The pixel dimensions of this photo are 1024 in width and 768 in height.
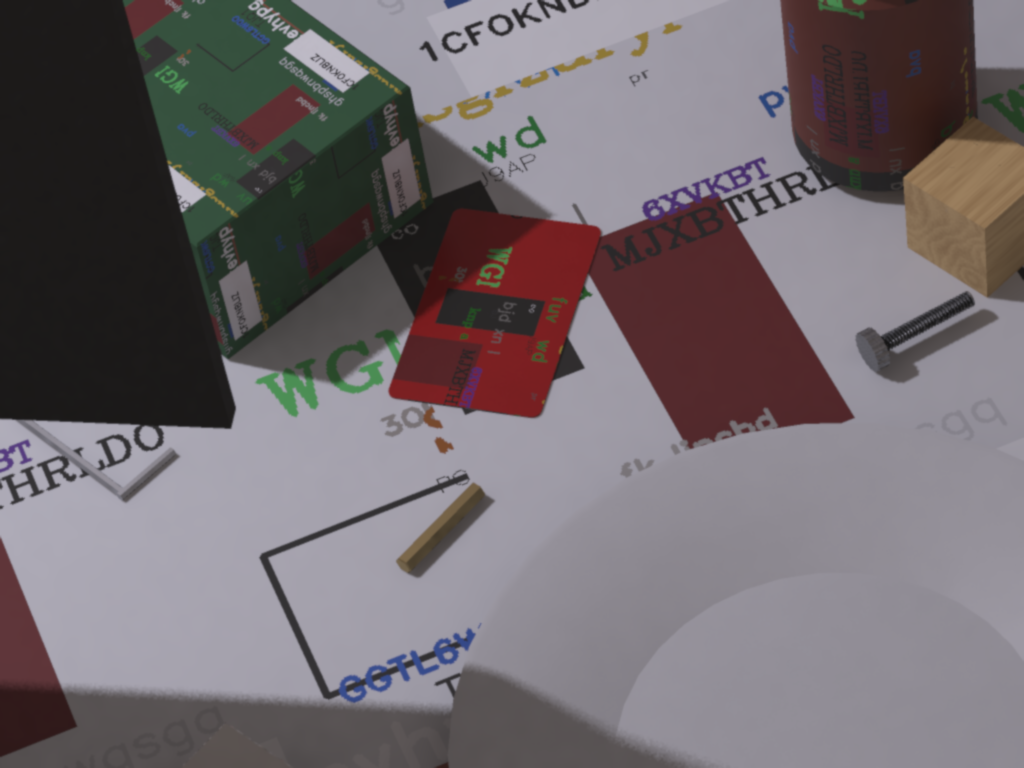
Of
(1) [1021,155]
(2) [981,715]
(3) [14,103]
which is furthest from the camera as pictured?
(1) [1021,155]

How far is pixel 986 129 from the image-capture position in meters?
1.31

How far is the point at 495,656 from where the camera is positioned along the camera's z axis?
4.000ft

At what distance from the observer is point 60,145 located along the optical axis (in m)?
1.07

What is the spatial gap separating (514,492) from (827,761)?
152 millimetres

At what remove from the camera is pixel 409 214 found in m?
1.36

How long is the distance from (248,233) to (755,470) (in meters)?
0.19

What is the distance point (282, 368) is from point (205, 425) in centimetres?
16.2

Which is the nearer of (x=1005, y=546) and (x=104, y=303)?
(x=104, y=303)

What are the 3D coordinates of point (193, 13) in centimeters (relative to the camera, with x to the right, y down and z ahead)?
(-11.1, -12.9, 135.2)

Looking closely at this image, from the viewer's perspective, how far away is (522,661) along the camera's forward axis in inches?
48.00

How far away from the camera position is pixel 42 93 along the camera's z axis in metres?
1.06

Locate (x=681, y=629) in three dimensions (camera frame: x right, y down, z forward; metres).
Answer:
(0.054, 0.078, 1.232)

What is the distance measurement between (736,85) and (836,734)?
0.28 metres

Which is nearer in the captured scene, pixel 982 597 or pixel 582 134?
pixel 982 597

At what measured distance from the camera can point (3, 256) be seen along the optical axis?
3.659 ft

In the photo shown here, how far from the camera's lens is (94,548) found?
1286 mm
